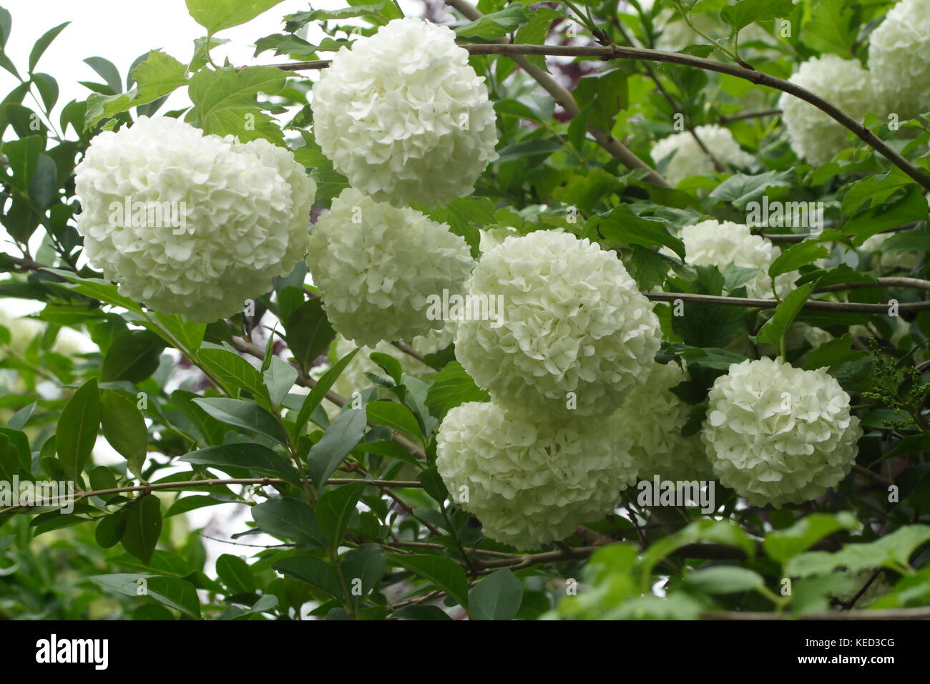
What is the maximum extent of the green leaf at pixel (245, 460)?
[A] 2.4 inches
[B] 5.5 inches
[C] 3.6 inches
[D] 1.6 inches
A
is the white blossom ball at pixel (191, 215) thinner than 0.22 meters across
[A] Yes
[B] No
A
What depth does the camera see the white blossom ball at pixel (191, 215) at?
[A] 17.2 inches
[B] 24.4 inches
B
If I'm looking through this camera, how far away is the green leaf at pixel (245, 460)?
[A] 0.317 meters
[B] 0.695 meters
B
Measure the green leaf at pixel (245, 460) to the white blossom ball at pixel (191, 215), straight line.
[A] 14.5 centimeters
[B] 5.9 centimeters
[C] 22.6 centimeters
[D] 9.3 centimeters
A
